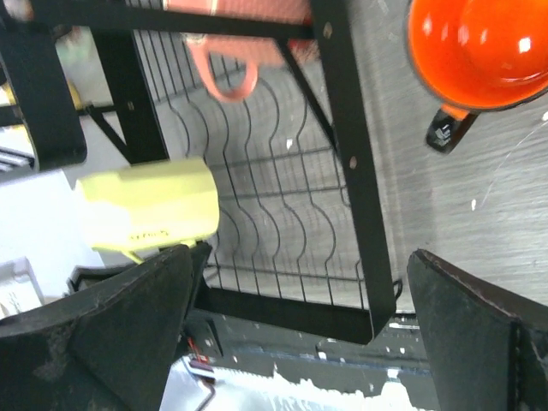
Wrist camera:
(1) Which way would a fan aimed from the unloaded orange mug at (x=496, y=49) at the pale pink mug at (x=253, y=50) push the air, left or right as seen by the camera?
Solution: left
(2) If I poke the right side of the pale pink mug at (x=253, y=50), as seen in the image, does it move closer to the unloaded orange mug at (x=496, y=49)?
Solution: no
